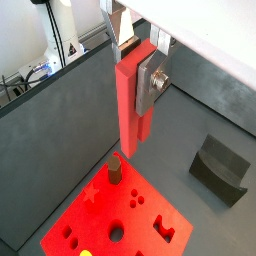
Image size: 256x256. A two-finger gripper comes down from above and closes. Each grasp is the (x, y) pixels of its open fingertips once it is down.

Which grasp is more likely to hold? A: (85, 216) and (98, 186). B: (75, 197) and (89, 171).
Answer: A

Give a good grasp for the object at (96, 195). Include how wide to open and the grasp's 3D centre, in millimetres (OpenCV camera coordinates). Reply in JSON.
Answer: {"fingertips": [[80, 209], [105, 191]], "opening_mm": 58, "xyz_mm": [-69, 118, 343]}

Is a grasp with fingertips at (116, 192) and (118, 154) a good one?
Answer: Yes

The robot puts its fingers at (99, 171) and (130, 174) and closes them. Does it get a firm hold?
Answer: Yes

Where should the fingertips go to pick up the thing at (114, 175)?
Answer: [[103, 174], [125, 169]]

